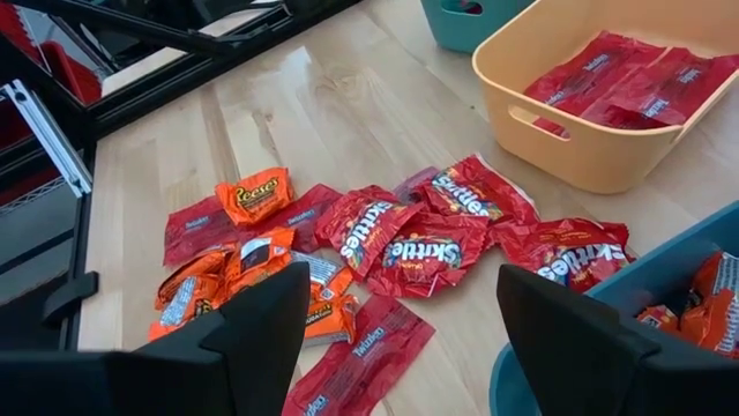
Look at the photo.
For alignment with the dark teal bin @ (463, 28), the direction of travel is right.
The Euclidean distance from the gripper fingertips to the red packet @ (355, 374) is 162 millimetres.
Before approaching the orange bin @ (604, 160), the arm must first move 135 millimetres right and 3 millimetres up.
Along the camera's viewing axis, the dark teal bin @ (463, 28) is 375 millimetres out.
Along the tool axis, the orange bin @ (604, 160) sits beyond the tool tip by 134 millimetres.
